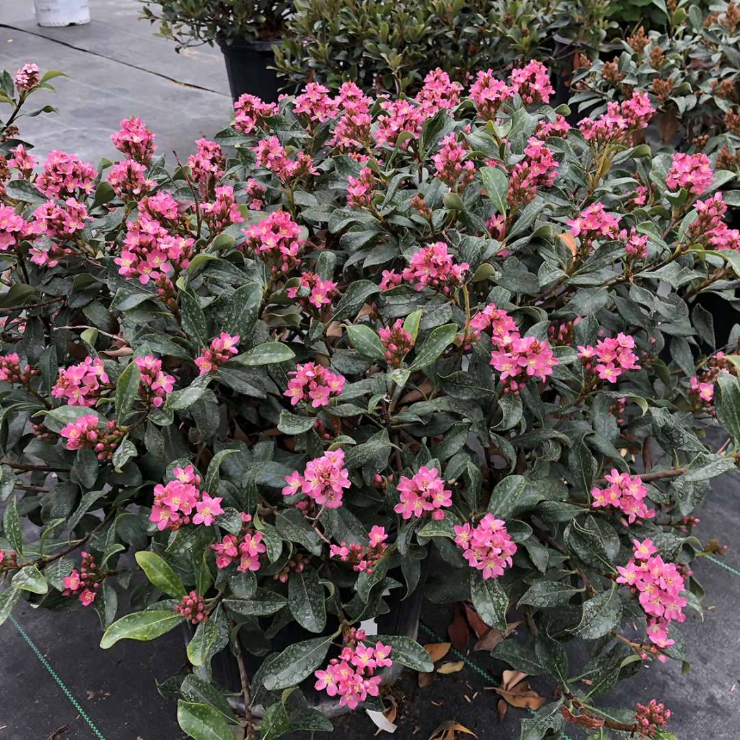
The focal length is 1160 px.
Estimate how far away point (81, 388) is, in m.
1.011
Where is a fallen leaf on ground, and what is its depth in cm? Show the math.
Position in the image: (495, 636)
Opposite edges: (473, 649), (521, 621)
Size in the image = √((521 − 473)² + (649 − 621)²) = 56 px
Real size ≈ 6.6 cm
Depth = focal length × real size ÷ size in the image = 1160 × 6.6 ÷ 56 = 136.7 cm
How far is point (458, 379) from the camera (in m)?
1.054
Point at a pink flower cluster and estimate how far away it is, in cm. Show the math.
Position in the image: (655, 590)
Opposite edges: (637, 540), (672, 644)
Size in the image = √((672 − 637)² + (644 − 540)²) = 110 px
Real size ≈ 9.4 cm
Depth = focal length × real size ÷ size in the image = 1160 × 9.4 ÷ 110 = 99.1 cm
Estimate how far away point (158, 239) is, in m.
1.018
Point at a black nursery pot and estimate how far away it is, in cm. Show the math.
Position in the image: (251, 68)
Opposite edges: (234, 38), (270, 102)
Size in the image = √((270 − 234)² + (102 − 38)²) = 73 px
Real size ≈ 17.8 cm
Depth = focal length × real size ÷ size in the image = 1160 × 17.8 ÷ 73 = 282.8 cm
